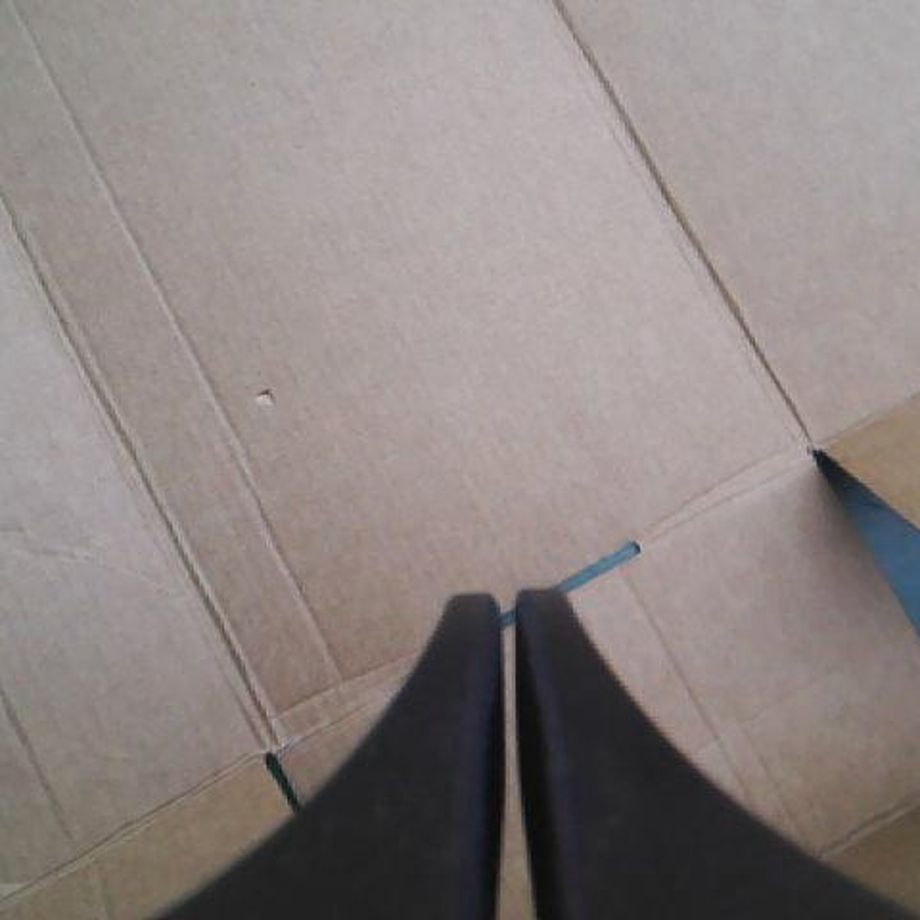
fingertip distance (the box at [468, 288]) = 180 millimeters
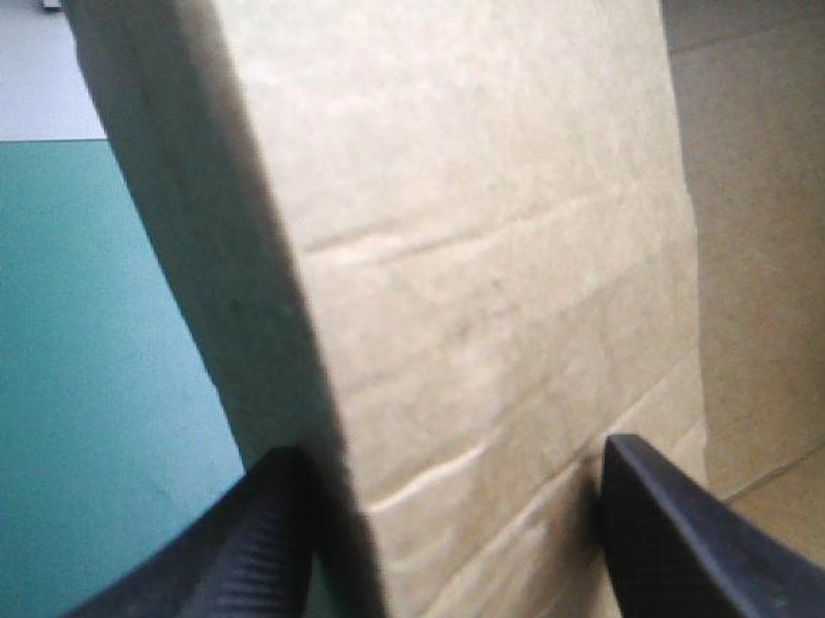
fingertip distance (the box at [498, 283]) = 37 millimeters
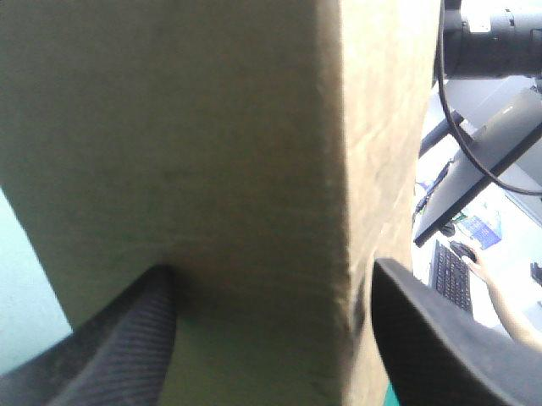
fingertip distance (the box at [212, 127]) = 53 millimeters
